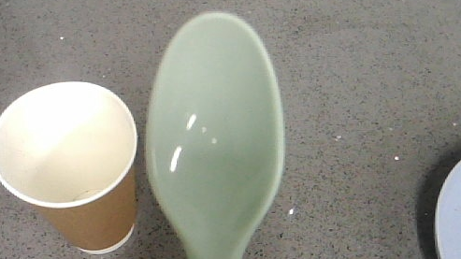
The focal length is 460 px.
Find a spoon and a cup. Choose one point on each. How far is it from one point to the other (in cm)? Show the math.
Spoon: at (215, 140), depth: about 14.5 cm
Cup: at (64, 143), depth: about 33.3 cm
Difference across the image: about 11.0 cm
Depth difference = 33.3 - 14.5 = 18.8 cm
Distance = sqrt(difference across the image^2 + depth difference^2) = sqrt(11.0^2 + 18.8^2) = 21.8 cm
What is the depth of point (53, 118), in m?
0.314
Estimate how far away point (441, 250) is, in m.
0.373
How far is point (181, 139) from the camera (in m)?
0.144
